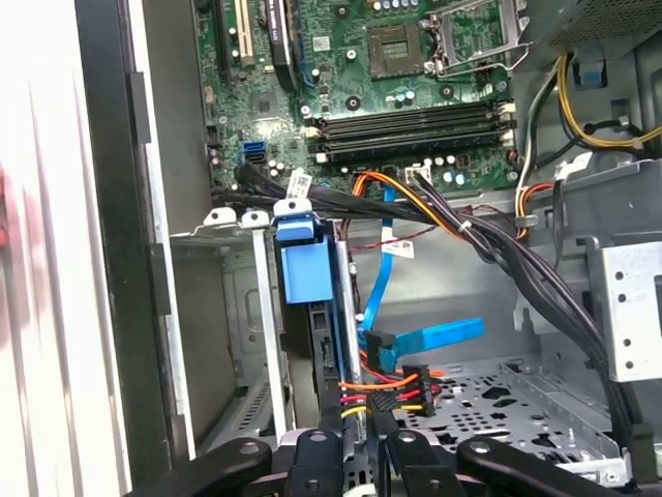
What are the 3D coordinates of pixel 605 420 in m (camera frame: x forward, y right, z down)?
(0.223, 0.152, 0.092)

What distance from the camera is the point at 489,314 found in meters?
0.341

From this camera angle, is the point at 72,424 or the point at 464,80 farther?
the point at 72,424

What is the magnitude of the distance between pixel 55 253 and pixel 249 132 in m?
0.203

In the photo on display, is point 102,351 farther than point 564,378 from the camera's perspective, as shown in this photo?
Yes

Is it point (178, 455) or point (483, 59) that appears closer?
point (178, 455)

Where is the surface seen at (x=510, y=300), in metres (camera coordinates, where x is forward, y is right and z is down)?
(0.340, 0.151, 0.040)

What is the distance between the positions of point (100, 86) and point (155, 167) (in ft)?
0.132

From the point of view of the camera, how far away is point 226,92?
1.083 ft

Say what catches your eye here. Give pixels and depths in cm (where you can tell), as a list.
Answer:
- carrier (307, 260): 18.8 cm
- flat blue disk wire (434, 335)
- cage wall (234, 310): 34.4 cm

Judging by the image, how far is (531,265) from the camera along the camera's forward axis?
24.9 cm

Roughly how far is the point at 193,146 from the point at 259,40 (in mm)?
107

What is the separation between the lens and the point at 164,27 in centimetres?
25.7

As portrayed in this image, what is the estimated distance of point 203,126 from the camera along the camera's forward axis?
12.68 inches

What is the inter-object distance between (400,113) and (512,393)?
0.223 metres

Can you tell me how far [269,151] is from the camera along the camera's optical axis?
32.9cm

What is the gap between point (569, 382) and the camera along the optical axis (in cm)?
28.8

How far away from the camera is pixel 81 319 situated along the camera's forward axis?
35.5cm
